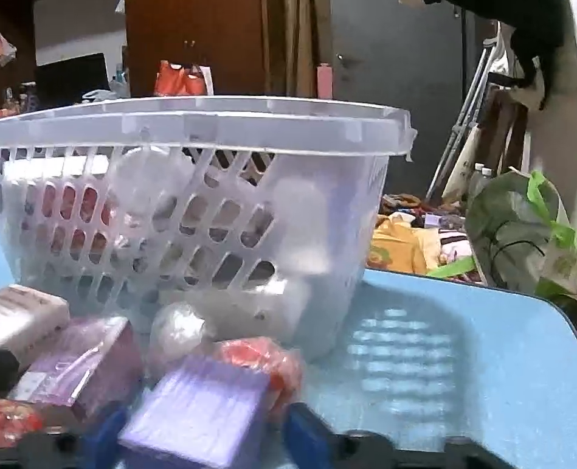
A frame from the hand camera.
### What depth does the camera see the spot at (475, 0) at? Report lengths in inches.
around 39.6 in

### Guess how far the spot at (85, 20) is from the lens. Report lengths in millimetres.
around 2773 mm

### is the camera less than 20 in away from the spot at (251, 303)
yes

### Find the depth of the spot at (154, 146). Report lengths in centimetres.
around 19.3 cm

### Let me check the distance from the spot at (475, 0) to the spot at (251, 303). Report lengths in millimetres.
around 1148 mm

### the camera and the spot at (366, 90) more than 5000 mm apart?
no

